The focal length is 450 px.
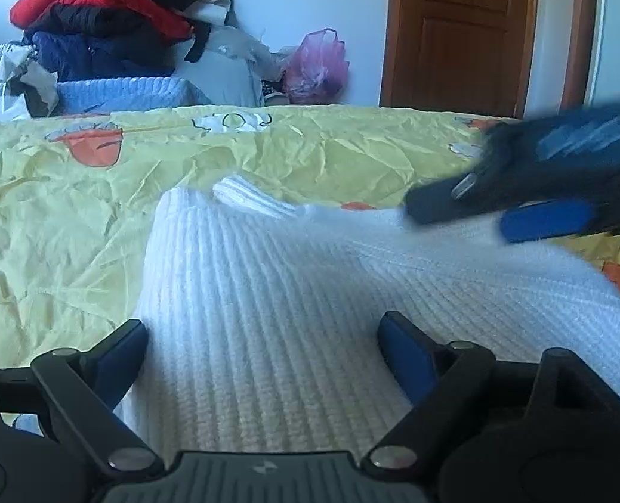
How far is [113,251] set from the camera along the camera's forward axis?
0.269 m

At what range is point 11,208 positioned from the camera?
0.960 feet

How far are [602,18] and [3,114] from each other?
1.511 metres

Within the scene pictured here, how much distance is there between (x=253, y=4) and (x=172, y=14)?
0.600 meters

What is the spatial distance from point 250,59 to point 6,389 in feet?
5.762

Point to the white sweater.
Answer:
(270, 301)

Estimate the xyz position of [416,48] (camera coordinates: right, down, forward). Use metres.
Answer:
(0.564, -1.021, 2.065)

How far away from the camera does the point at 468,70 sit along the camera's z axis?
7.039 ft

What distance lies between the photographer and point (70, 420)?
6.6cm

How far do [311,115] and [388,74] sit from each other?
5.762 ft

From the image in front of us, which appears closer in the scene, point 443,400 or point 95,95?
point 443,400

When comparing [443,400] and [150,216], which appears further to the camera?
[150,216]

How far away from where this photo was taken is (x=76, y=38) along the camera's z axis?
3.913 feet

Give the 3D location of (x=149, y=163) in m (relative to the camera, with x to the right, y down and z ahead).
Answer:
(-0.148, -0.081, 0.388)

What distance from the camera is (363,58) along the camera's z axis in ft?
6.857

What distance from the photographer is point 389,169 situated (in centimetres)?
42.8

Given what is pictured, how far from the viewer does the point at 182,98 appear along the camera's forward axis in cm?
67.8

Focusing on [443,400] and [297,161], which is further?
[297,161]
